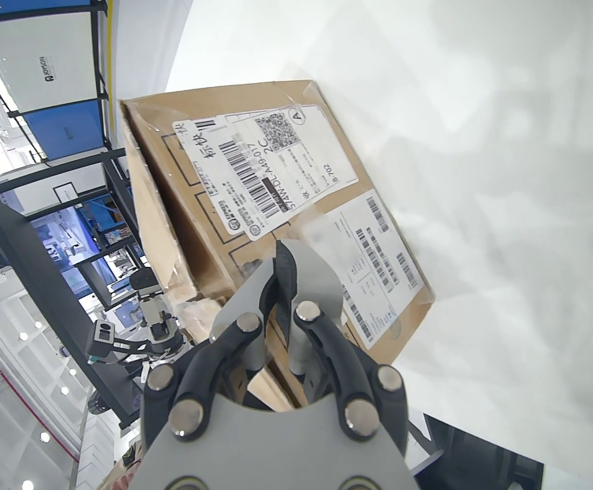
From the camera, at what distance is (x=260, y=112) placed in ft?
0.54

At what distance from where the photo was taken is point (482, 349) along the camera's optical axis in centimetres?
21.8

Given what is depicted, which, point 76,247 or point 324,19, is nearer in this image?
point 324,19

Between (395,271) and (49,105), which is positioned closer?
(395,271)

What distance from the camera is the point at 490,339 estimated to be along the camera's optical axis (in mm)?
207

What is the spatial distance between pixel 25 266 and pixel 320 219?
2.874 ft

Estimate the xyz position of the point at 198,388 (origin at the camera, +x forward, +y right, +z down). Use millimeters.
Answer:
(60, -26, 38)

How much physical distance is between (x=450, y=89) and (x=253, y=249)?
0.535 feet

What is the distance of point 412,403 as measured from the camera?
12.88 inches

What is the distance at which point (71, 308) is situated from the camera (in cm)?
75.1

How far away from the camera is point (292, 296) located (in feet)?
0.31

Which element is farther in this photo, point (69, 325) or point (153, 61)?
point (153, 61)

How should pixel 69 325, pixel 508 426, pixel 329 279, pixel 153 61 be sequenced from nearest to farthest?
pixel 329 279
pixel 508 426
pixel 69 325
pixel 153 61

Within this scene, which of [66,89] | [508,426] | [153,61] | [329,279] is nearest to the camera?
[329,279]

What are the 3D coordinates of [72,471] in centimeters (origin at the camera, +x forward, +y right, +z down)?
(322.6, -365.5, 372.5)

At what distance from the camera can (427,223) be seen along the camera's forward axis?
203 millimetres

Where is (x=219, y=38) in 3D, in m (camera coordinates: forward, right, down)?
(0.263, -0.091, -0.245)

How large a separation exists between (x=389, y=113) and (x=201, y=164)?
147mm

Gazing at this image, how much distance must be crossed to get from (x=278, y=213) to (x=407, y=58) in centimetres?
13.9

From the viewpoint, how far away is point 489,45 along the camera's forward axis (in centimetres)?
12.5

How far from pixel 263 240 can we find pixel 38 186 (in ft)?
15.25

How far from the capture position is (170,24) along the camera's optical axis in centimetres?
132.6

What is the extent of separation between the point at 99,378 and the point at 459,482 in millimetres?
1056
